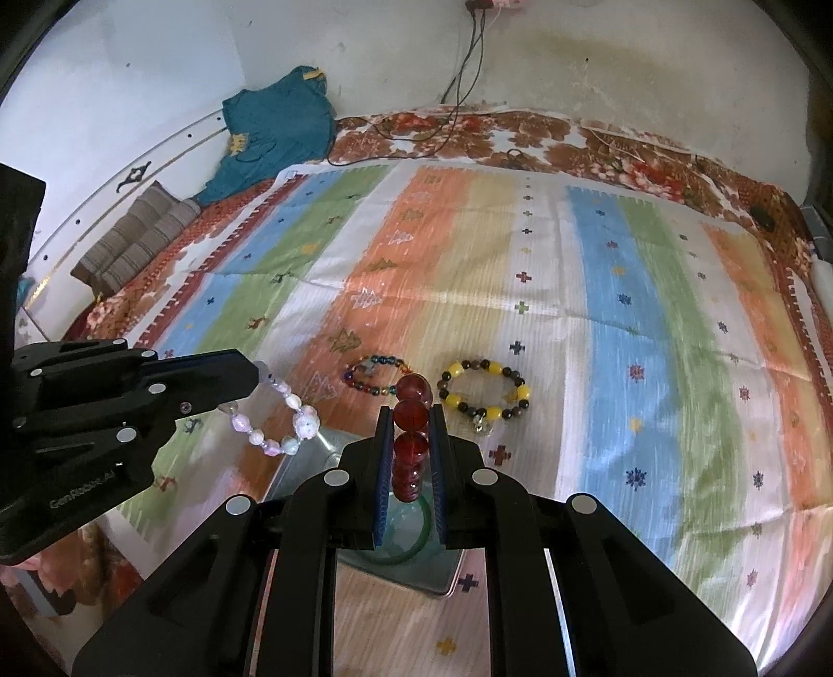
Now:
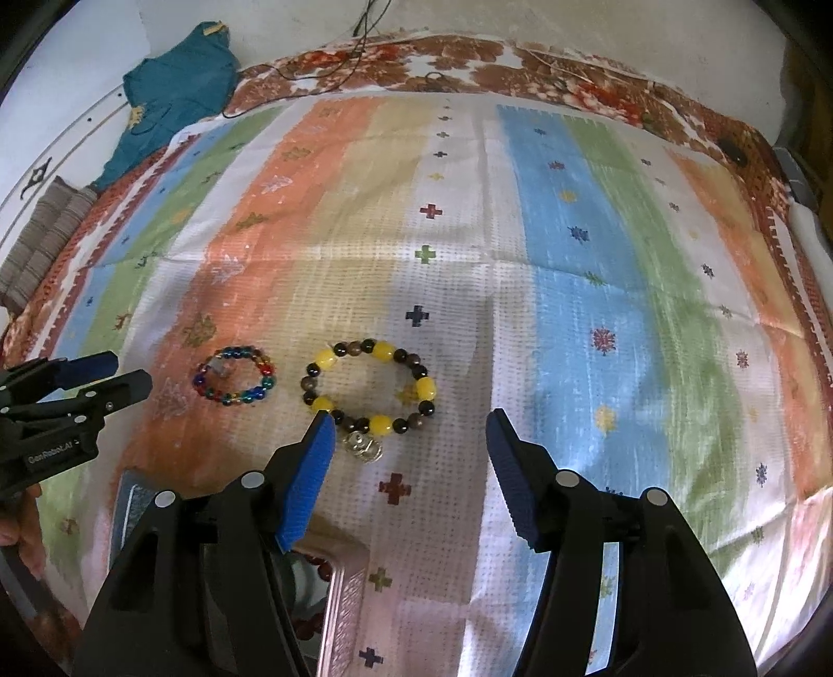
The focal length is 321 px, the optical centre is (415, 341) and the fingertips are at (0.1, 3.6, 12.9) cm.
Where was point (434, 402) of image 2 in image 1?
[528, 401]
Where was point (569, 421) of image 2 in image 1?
[611, 423]
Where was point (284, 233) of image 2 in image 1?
[414, 279]
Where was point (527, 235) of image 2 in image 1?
[588, 300]
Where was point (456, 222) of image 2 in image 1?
[541, 287]
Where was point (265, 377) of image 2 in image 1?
[407, 378]
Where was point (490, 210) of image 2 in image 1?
[564, 281]
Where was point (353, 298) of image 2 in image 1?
[472, 332]
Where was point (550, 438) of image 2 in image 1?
[598, 433]
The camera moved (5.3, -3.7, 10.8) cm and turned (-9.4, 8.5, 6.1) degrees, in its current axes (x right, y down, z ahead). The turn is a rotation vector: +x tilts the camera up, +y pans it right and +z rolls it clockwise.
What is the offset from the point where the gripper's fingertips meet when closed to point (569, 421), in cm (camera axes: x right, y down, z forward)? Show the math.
In image 1: (611, 423)
Lens distortion: too large to triangulate
Depth by eye ≈ 18.5 cm
Right of the camera ≈ 9.9 cm
Down from the camera ≈ 5.1 cm
From the fingertips = (right, down, depth) − fingertips = (9.9, 5.1, 18.5) − (0.1, 3.6, 12.9) = (9.8, 1.5, 5.6) cm
Between the fingers? no
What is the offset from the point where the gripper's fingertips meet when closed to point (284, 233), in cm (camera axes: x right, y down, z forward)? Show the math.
In image 1: (414, 279)
Lens distortion: too large to triangulate
Depth by eye ≈ 27.7 cm
Right of the camera ≈ -12.6 cm
Down from the camera ≈ -10.3 cm
From the fingertips = (right, down, depth) − fingertips = (-12.6, -10.3, 27.7) − (0.1, 3.6, 12.9) = (-12.7, -13.9, 14.8) cm
Between the fingers? no
